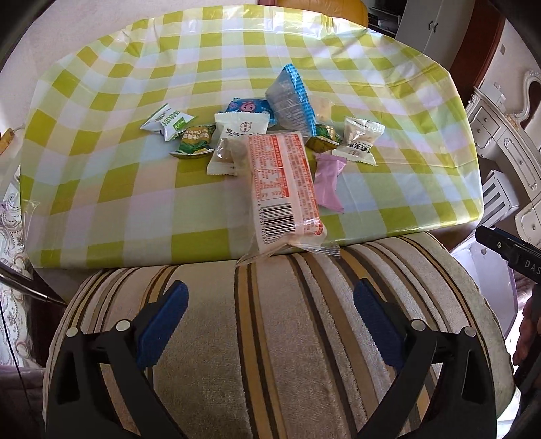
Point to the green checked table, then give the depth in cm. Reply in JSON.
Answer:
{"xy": [100, 189], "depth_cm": 20.2}

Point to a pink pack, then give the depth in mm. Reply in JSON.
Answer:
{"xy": [329, 182], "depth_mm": 202}

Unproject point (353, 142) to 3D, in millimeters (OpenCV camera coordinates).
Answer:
(106, -107, 242)

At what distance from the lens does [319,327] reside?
4.35 inches

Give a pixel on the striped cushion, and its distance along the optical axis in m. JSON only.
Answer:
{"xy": [270, 338], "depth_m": 0.106}

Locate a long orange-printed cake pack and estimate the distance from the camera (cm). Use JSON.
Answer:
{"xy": [282, 182], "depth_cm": 15.5}

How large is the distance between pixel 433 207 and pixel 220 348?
316 millimetres

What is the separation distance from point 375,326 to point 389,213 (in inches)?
7.24

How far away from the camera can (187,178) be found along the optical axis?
8.59 inches

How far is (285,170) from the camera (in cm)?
15.9

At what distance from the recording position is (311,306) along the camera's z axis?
0.12m

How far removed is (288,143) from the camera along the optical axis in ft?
0.56

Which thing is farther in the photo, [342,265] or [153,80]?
[153,80]

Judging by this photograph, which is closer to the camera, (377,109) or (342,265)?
(342,265)

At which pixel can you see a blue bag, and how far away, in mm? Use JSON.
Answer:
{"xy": [290, 100], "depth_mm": 190}

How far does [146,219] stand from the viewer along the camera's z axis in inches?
7.52

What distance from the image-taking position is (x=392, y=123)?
32.8 centimetres

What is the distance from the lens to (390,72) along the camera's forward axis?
36.8cm

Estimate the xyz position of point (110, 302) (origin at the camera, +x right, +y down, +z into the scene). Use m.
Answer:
(-0.127, 0.061, 0.120)

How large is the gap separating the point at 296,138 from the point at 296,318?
0.15 metres

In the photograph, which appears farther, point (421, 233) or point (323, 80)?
point (323, 80)

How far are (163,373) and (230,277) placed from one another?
0.09m
